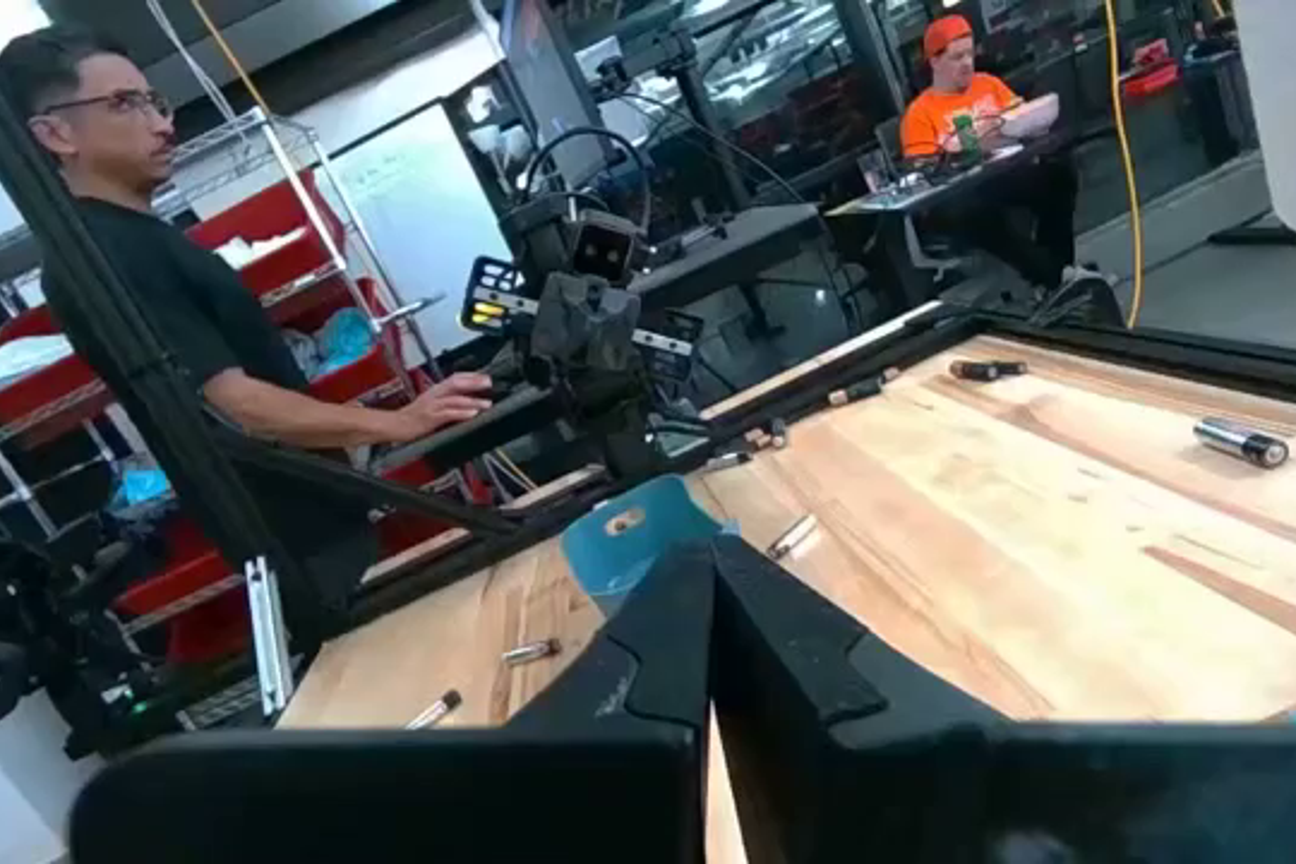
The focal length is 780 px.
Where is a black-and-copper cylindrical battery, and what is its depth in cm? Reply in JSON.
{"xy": [1220, 433], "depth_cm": 41.9}
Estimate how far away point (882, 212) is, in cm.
241.6
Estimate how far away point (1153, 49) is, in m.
2.561
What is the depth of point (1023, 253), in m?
2.821
